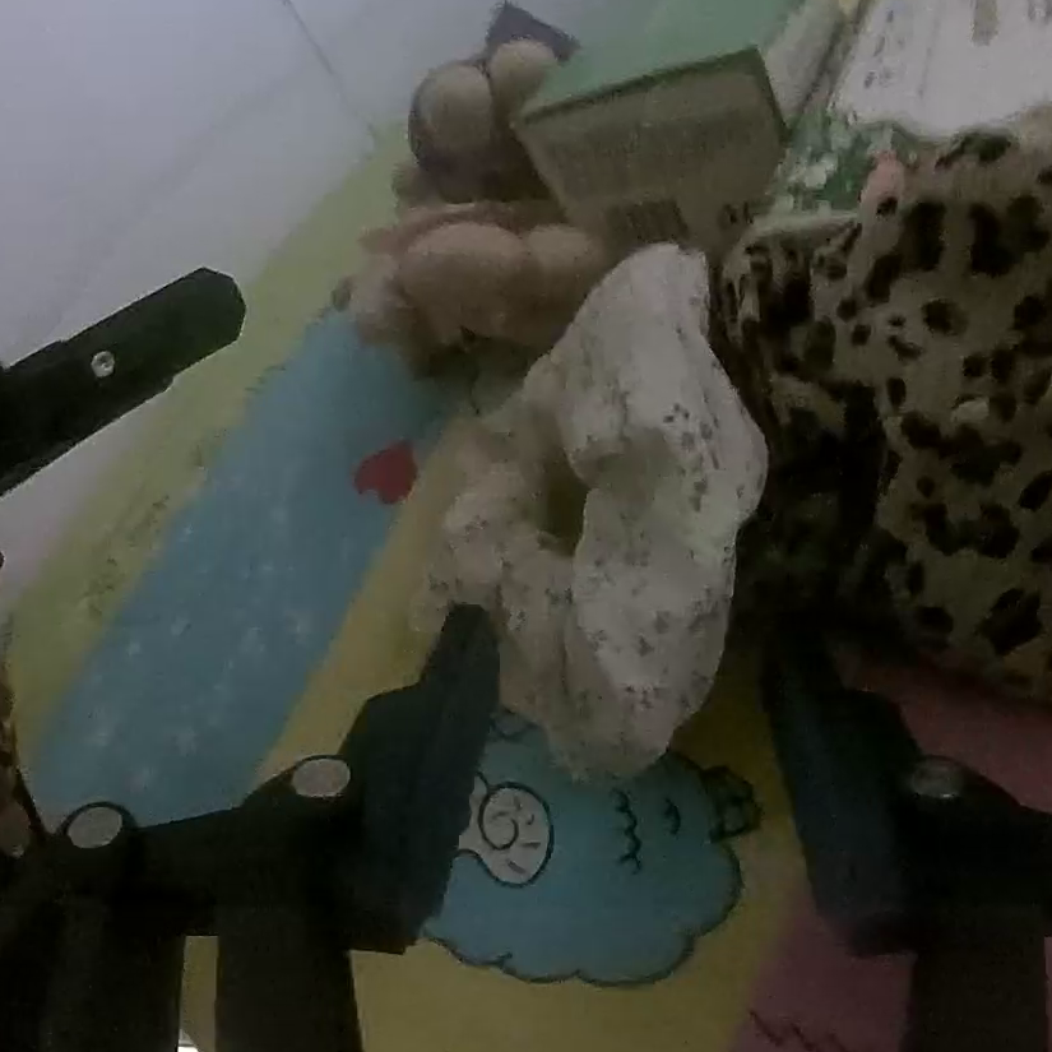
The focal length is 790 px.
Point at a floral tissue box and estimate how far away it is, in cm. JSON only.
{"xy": [983, 49], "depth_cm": 12.6}
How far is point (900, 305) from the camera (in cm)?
9.9
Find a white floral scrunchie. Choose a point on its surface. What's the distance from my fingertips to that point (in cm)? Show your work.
Where the fingertips would meet: pixel (642, 639), depth: about 12.9 cm
White floral scrunchie: pixel (628, 495), depth: about 11.6 cm
Forward = object depth - fingertip depth = 11.6 - 12.9 = -1.3 cm
Right of the fingertips: about -0.2 cm
Down from the fingertips: about -2.6 cm
Distance = sqrt(forward^2 + right^2 + down^2) = sqrt((-1.3)^2 + (-0.2)^2 + (-2.6)^2) = 2.9 cm
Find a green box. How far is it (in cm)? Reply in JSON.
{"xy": [690, 87], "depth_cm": 15.6}
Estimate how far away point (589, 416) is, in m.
0.124
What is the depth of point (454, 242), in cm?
17.3
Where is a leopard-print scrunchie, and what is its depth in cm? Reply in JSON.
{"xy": [971, 406], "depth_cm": 8.8}
